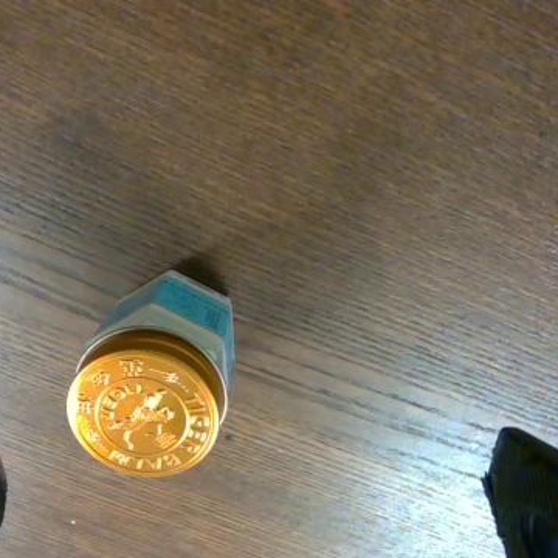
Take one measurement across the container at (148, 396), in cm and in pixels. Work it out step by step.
Physical span ≈ 5.8 cm
Opposite edges: (113, 467), (204, 286)
Apparent span = sqrt((204 - 113)^2 + (467 - 286)^2) = 203 px
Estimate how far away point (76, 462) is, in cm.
19.6
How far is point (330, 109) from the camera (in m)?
0.149
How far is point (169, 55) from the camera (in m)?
0.146
